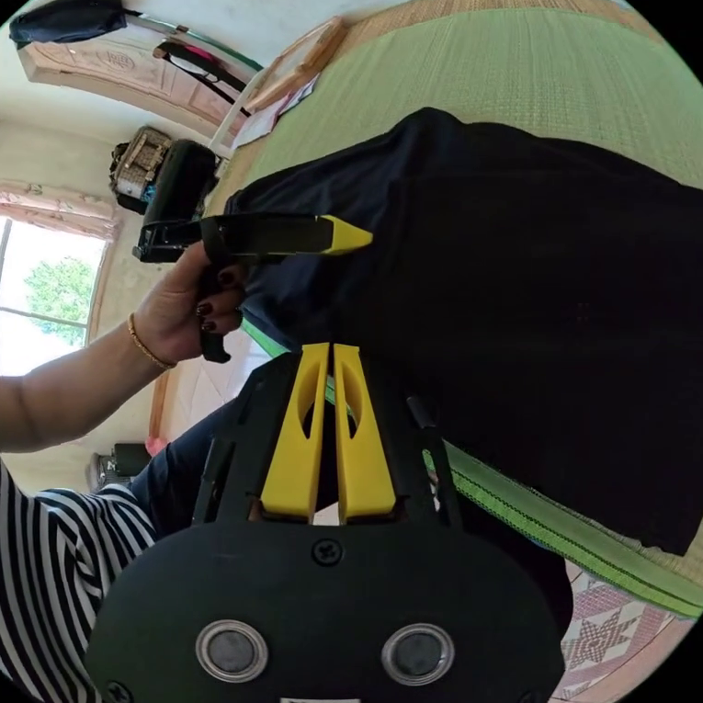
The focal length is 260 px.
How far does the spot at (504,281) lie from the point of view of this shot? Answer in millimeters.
~165 mm

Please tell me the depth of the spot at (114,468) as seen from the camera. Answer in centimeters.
~235.1 cm

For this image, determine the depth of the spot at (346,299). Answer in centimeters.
~24.2 cm

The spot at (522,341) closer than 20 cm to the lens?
yes

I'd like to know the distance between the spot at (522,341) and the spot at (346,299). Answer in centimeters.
~15.4 cm

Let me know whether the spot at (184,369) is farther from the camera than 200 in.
no

